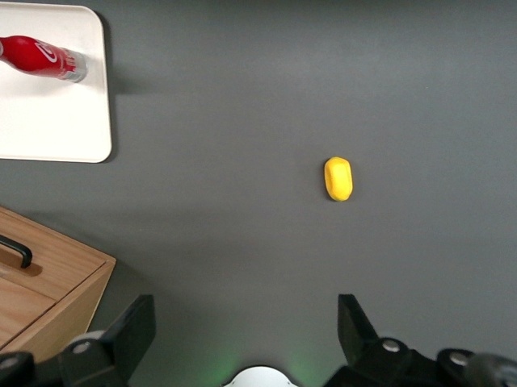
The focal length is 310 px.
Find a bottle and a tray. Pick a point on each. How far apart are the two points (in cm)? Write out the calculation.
Bottle: pixel (45, 58), depth: about 45.0 cm
Tray: pixel (48, 130), depth: about 57.8 cm
Difference across the image: about 11.5 cm
Depth difference = 57.8 - 45.0 = 12.8 cm
Total distance = sqrt(difference across the image^2 + depth difference^2) = sqrt(11.5^2 + 12.8^2) = 17.2 cm
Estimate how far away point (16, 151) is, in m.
0.589
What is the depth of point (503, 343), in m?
0.681
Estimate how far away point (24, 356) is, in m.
0.093
